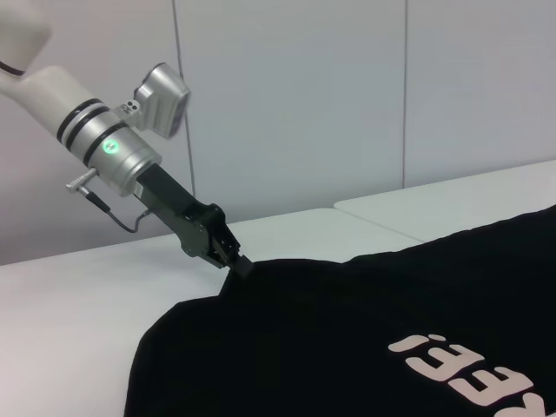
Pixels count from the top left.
What is the distance between the camera and the grey wall at (347,104)? (Unit: inches) Just the number.
=> 35.9
What is the distance between the camera and point (221,96)? (Unit: inches) Just the number.
=> 32.7
What is the distance between the camera and point (384,337)? (Unit: inches) Just the number.
=> 17.1
What is the distance between the camera and point (135,32)? (Unit: inches) Just the number.
=> 30.1
What is the distance between the camera and point (430,250)? (Unit: inches) Just the number.
=> 24.9
What is the distance between the camera and point (274,267)? (Unit: inches) Just the number.
=> 23.0
